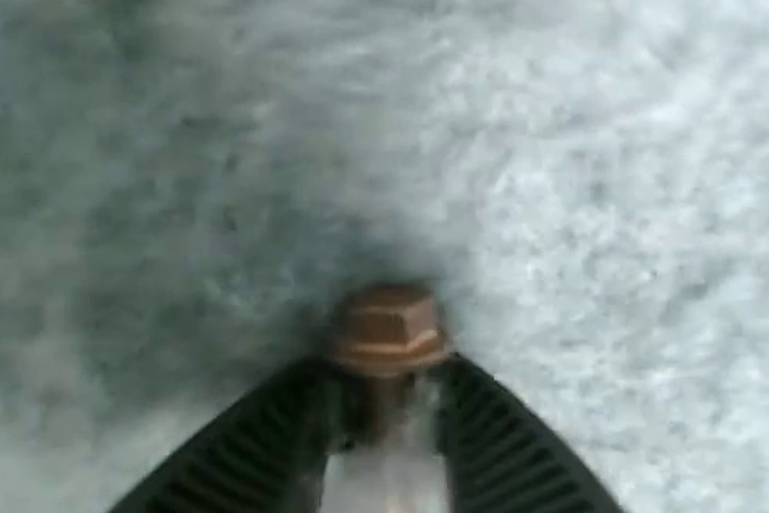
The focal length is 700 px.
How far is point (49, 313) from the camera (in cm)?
11.8
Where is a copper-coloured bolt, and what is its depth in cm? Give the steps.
Location: (389, 329)
Edges: (330, 332), (447, 332)
Apparent size = 447 − 330 = 117 px
True size ≈ 2.0 cm
Distance from the camera = focal length × true size / apparent size = 700 × 2.0 / 117 = 12.0 cm
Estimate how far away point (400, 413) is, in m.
0.112
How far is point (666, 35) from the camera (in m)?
0.108
